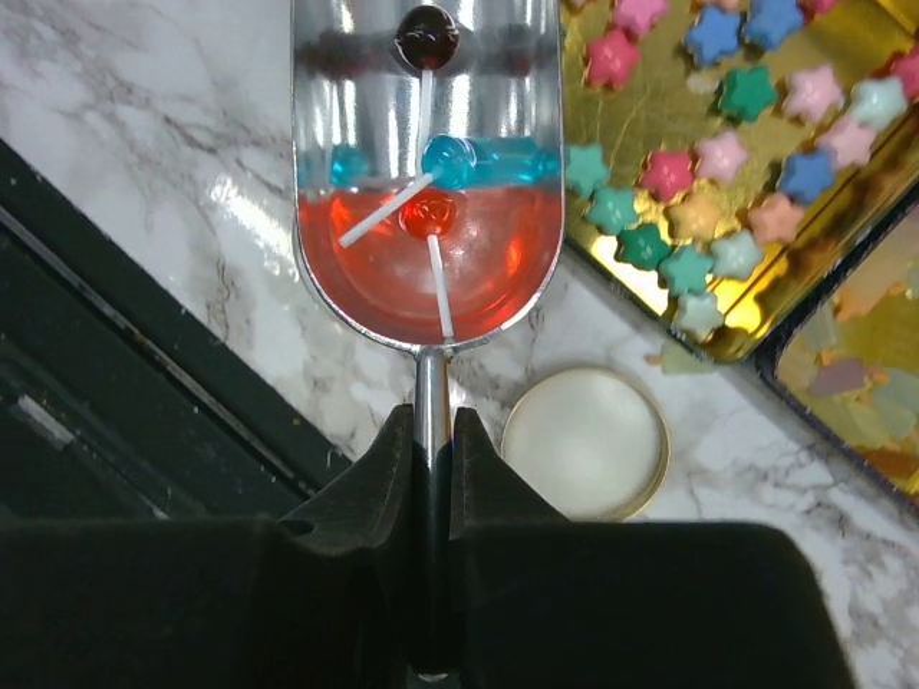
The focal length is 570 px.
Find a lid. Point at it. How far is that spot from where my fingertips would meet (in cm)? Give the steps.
Where the fingertips would meet: at (440, 422), depth ≈ 14.9 cm
Lid: at (585, 438), depth ≈ 29.4 cm
Ahead = object depth − fingertip depth = 29.4 − 14.9 = 14.5 cm
Right of the fingertips ≈ 7.0 cm
Down from the fingertips ≈ 2.8 cm
Distance = √(ahead² + right² + down²) = √(14.5² + 7.0² + 2.8²) = 16.3 cm
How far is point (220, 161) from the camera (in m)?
0.280
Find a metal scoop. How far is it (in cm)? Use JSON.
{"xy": [428, 104], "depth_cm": 11.7}
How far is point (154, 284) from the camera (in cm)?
29.5
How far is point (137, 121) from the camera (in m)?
0.278
